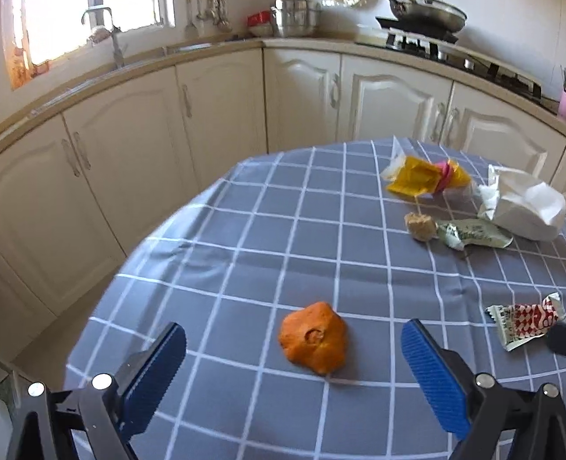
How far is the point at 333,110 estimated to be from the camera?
0.992 meters

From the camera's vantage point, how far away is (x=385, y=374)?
0.116 meters

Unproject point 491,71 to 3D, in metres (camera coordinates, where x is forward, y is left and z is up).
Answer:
(0.670, -0.784, 0.631)

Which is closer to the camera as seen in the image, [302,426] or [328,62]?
[302,426]

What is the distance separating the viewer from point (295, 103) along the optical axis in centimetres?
109.8

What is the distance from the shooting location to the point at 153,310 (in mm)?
148

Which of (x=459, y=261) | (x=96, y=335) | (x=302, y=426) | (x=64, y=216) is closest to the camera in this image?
(x=302, y=426)

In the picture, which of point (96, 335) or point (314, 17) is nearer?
point (96, 335)

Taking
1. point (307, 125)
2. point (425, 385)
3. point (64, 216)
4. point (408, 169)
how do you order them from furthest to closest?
point (307, 125)
point (64, 216)
point (408, 169)
point (425, 385)

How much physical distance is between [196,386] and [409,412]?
108 millimetres

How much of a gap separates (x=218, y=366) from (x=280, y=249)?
0.087 metres

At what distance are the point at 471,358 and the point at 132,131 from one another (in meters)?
1.023

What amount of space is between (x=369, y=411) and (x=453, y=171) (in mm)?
198

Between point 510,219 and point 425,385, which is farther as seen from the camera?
point 510,219

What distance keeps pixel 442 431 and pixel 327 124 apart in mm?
1107

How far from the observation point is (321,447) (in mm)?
91

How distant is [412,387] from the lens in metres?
0.109

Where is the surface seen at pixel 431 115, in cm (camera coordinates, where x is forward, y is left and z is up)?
(72.9, -47.6, 38.2)

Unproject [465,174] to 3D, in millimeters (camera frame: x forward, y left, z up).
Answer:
(198, -162, 53)

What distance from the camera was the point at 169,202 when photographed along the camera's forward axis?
3.522 ft

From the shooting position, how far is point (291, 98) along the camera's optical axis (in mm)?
1093

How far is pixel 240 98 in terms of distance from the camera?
3.545 feet

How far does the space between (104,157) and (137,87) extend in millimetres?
263
